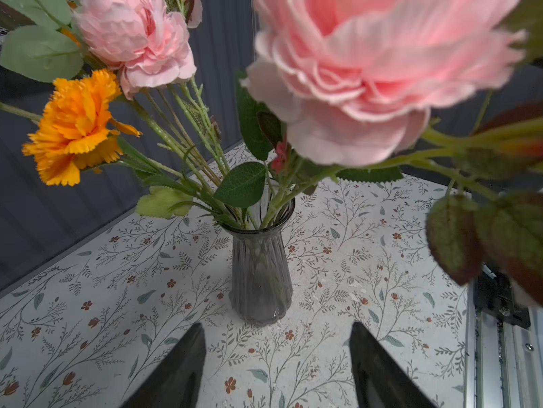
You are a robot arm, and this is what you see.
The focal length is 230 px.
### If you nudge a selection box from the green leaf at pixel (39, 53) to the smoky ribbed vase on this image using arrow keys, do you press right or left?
right

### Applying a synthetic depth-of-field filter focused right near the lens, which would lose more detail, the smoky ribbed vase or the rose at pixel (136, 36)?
the smoky ribbed vase

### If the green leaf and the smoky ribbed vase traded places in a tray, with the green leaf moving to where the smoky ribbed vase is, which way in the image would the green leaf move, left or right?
right

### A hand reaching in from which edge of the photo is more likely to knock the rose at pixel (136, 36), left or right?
left

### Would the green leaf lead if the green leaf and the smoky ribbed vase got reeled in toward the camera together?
yes

